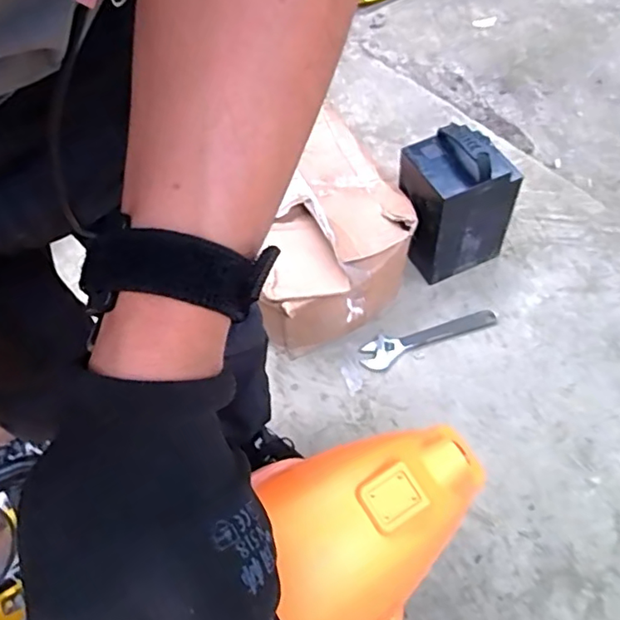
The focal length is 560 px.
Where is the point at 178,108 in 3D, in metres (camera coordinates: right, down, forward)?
(-0.042, -0.065, 0.179)

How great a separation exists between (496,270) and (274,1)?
1.115m

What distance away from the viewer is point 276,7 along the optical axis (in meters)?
0.175

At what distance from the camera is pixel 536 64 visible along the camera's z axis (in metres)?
1.585

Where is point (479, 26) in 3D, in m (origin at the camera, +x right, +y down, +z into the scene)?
(0.523, -0.873, 1.718)

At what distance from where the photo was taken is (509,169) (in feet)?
3.296

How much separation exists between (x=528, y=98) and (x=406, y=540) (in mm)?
1317

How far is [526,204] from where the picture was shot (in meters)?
1.290

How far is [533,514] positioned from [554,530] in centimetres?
3.9

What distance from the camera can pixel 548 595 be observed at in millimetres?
875

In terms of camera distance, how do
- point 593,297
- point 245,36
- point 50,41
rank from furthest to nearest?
point 593,297
point 50,41
point 245,36

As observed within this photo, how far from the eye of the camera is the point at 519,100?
149.3cm

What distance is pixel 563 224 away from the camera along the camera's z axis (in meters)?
1.243

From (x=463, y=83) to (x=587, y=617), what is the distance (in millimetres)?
1320

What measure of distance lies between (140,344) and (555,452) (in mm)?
979

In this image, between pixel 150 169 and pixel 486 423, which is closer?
pixel 150 169

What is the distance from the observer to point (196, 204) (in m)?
0.181

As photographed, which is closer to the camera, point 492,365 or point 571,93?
point 492,365

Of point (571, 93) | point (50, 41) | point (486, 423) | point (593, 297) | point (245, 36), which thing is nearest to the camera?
point (245, 36)

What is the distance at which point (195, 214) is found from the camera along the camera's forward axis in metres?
0.182

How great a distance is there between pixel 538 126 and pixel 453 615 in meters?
1.164

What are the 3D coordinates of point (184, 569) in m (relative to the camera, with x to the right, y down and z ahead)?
(-0.037, 0.076, 0.164)

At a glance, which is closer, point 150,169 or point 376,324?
point 150,169
